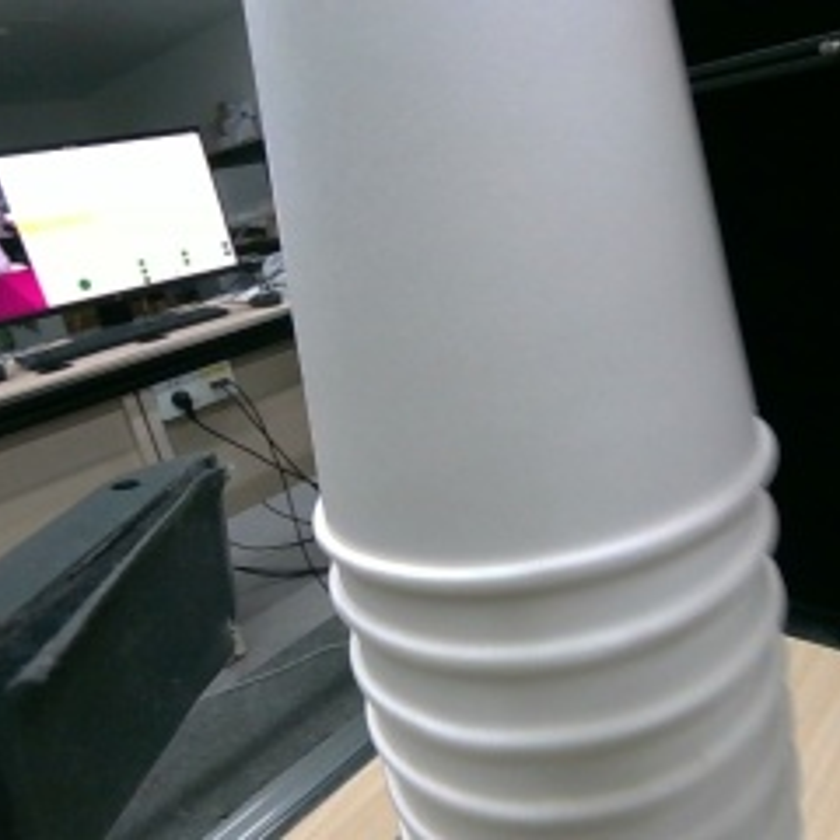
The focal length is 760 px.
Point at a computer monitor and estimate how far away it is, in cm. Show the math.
Pixel: (82, 222)
Edge pixels: (56, 149), (89, 303)
Size in the image = √((89 - 56)² + (303 - 149)²) = 157 px
True size ≈ 31.8 cm
Depth = focal length × true size / size in the image = 760 × 31.8 / 157 = 153.9 cm
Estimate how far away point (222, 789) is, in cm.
135.9
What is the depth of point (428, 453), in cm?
11.0
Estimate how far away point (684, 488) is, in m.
0.115
